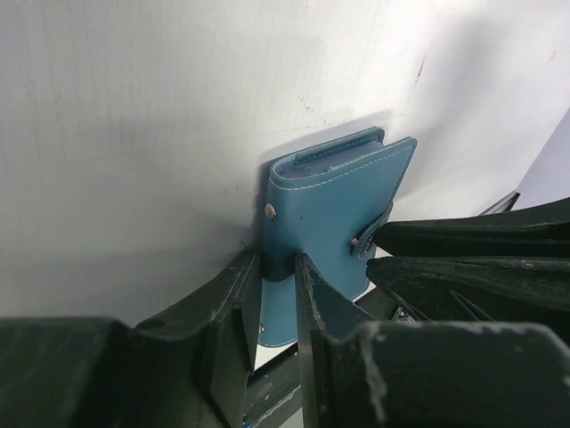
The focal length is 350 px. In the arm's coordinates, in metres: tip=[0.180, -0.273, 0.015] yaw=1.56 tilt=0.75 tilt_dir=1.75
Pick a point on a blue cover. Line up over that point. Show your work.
Blue cover: at (331, 202)
Going straight down, the gripper lands at: (278, 255)
Offset right in the image ≈ 0.022 m
Offset up in the image ≈ 0.022 m
Image right, in the arm's axes = (cos(yaw), sin(yaw)) = (cos(1.56), sin(1.56)) = (0.011, 1.000)
Image up, in the arm's axes = (-sin(yaw), cos(yaw)) = (-1.000, 0.011)
Move = offset right · image right + offset up · image up = 0.022 · (0.011, 1.000) + 0.022 · (-1.000, 0.011) = (-0.022, 0.022) m
Target = tip + move = (0.180, -0.273) + (-0.022, 0.022) = (0.158, -0.251) m
Length of the move = √((-0.022)² + 0.022²) = 0.031 m
Lined up before moving (within 0.02 m)? 0.031 ≥ 0.02, so no
